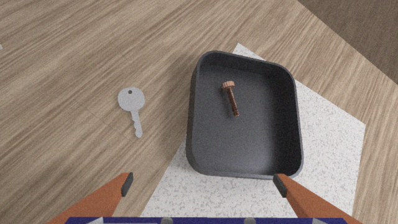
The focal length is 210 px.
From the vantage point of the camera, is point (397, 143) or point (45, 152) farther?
point (397, 143)

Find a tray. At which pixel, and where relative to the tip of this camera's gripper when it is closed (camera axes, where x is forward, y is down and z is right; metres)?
(257,125), offset (0.087, -0.029, 0.060)

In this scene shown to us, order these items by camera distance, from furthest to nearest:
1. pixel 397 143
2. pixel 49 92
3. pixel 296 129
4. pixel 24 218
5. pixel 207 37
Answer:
pixel 397 143 → pixel 207 37 → pixel 296 129 → pixel 49 92 → pixel 24 218

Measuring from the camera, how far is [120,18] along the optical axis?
22.9cm

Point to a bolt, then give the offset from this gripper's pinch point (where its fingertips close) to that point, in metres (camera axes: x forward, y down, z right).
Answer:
(227, 88), offset (0.081, -0.068, 0.028)

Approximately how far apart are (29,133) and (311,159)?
0.278 m

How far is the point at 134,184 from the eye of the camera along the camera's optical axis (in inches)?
7.09

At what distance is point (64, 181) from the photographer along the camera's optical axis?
16.8cm

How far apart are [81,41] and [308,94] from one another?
26.7 cm

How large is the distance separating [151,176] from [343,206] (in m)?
0.209

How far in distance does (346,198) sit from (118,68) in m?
0.283

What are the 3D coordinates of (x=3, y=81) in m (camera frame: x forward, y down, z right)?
(0.179, -0.026, -0.168)

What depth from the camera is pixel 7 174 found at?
15.9 centimetres

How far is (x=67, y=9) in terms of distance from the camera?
21.5 centimetres

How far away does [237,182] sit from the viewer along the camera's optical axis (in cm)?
20.4

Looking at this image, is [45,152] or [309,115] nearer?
[45,152]

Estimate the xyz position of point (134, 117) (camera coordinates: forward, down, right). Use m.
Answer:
(0.195, 0.006, -0.060)

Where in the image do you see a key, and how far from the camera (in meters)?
(132, 105), 0.198 meters

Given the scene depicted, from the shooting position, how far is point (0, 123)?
0.168 metres

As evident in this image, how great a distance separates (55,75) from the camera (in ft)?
0.628
